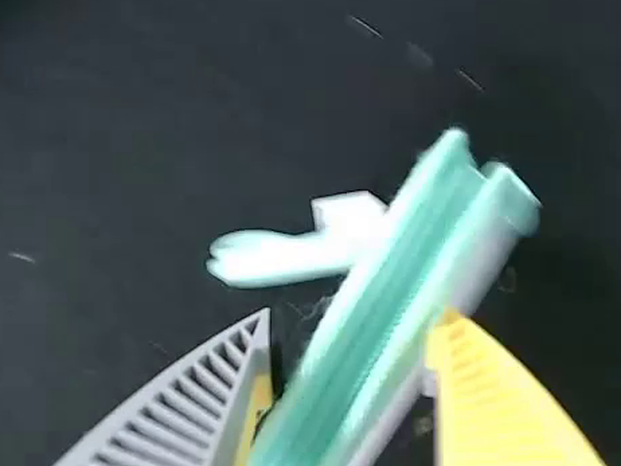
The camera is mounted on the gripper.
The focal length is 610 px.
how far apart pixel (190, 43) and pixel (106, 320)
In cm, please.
16.3 cm

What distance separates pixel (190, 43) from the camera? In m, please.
0.351 m

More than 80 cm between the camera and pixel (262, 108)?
no

